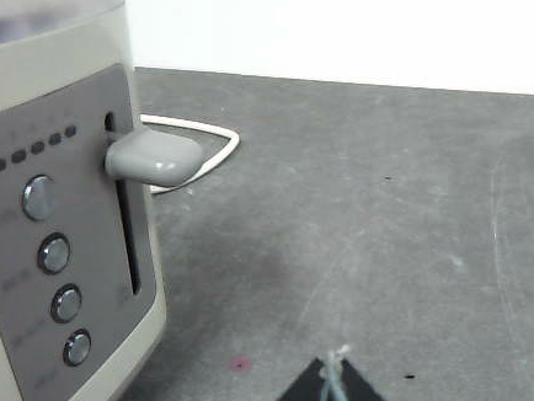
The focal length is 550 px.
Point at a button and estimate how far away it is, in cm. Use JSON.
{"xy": [38, 192], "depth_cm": 17.1}
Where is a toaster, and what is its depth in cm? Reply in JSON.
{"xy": [52, 303], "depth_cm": 18.6}
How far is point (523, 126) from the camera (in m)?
0.621
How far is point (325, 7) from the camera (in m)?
0.665
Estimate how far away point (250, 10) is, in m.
0.667
